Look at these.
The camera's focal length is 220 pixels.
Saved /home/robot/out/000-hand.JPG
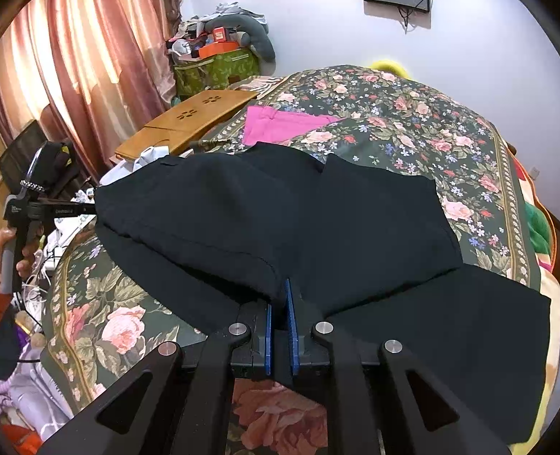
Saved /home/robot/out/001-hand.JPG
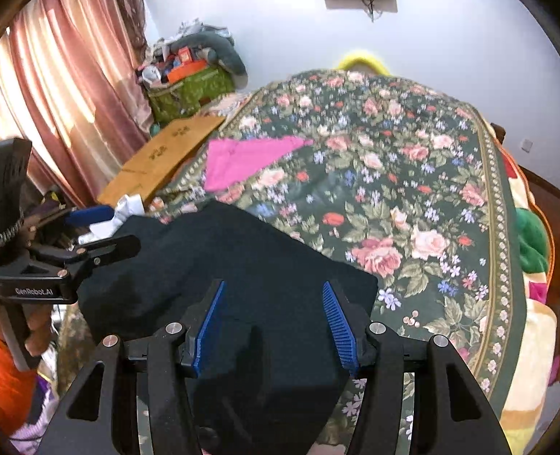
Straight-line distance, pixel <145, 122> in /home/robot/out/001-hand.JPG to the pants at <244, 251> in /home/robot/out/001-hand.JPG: 1799mm.
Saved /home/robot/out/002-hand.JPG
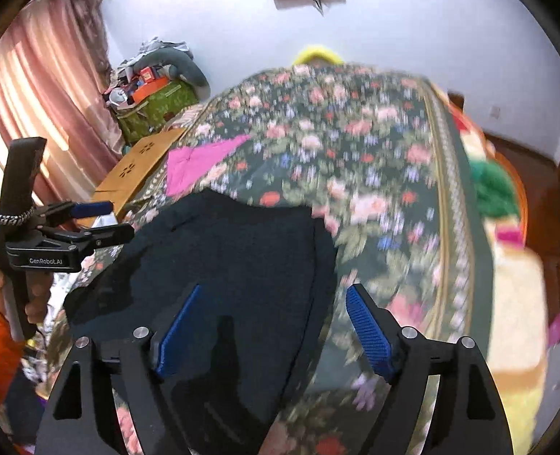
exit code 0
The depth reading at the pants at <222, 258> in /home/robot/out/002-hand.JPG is 198mm.
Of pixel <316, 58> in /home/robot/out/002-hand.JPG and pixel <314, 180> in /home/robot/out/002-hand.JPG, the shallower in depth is pixel <314, 180> in /home/robot/out/002-hand.JPG.
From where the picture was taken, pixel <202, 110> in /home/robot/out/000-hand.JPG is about 698mm away.
